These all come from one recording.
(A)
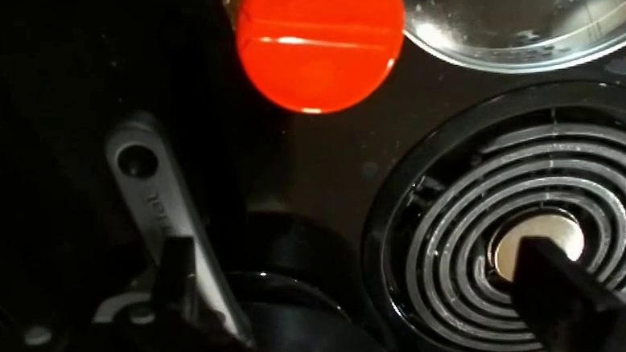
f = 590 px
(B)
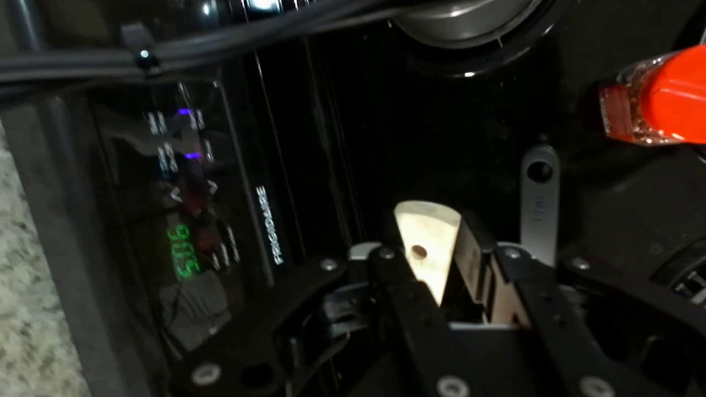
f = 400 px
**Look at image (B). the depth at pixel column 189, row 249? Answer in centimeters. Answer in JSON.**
{"result_cm": 28.8}

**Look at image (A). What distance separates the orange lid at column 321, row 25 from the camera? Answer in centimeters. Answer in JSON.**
{"result_cm": 19.5}

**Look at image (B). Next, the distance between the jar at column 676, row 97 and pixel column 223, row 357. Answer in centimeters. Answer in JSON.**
{"result_cm": 27.8}

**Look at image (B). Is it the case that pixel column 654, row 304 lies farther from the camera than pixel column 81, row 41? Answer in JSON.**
{"result": false}

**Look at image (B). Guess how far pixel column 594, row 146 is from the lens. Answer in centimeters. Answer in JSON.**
{"result_cm": 38.5}

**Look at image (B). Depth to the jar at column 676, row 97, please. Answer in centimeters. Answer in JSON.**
{"result_cm": 23.6}

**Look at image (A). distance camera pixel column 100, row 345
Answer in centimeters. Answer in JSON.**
{"result_cm": 10.8}

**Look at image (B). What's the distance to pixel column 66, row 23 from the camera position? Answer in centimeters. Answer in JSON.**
{"result_cm": 22.9}

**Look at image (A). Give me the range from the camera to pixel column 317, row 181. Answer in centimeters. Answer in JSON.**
{"result_cm": 39.4}

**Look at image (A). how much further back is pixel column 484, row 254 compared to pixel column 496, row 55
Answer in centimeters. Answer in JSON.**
{"result_cm": 7.9}

